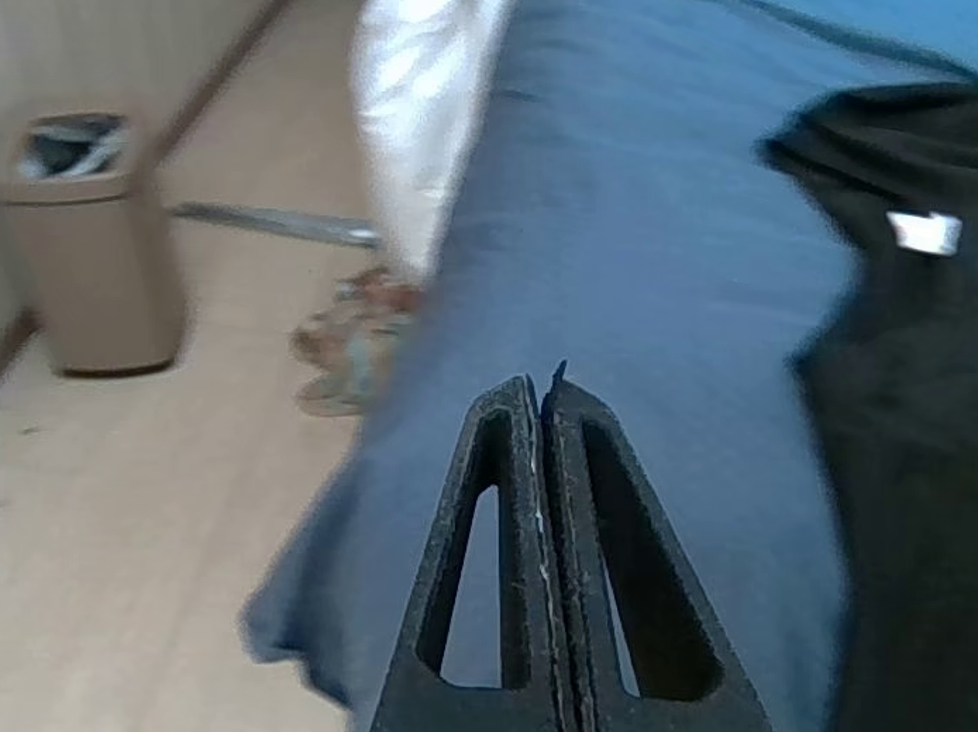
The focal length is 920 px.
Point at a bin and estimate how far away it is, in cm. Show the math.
Location: (82, 220)
Edges: (55, 108), (116, 373)
Size in pixels = √((116 - 55)² + (373 - 108)²) = 272 px
Real size ≈ 37.2 cm
Depth = focal length × real size / size in pixels = 920 × 37.2 / 272 = 125.8 cm
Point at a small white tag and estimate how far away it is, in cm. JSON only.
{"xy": [927, 234], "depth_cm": 46.0}
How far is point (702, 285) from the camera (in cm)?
44.5
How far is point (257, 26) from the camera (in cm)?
205.7
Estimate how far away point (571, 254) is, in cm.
47.3
